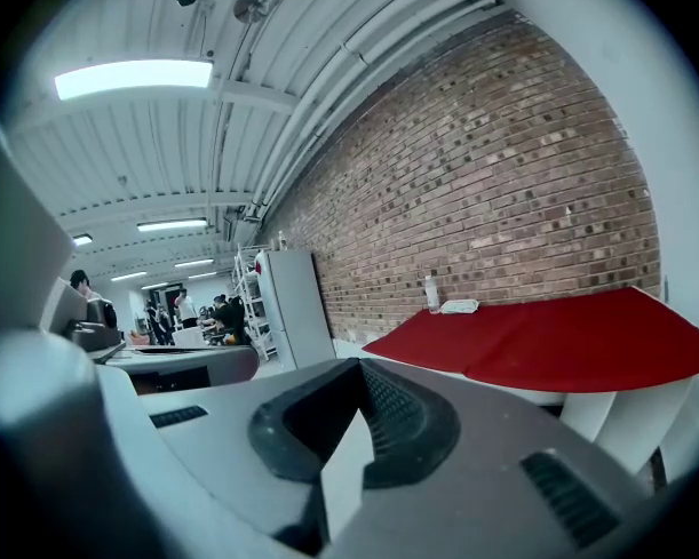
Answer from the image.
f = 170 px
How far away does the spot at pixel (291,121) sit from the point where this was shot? I'd say 119.5 cm.
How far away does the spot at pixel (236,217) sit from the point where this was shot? I'd say 309.6 cm.
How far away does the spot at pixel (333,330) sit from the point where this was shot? I'd say 210.0 cm.
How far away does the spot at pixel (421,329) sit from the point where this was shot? I'd say 77.5 cm.
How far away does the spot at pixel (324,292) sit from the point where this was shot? I'd say 207.2 cm.
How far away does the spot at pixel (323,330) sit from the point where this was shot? I'd say 200.4 cm.
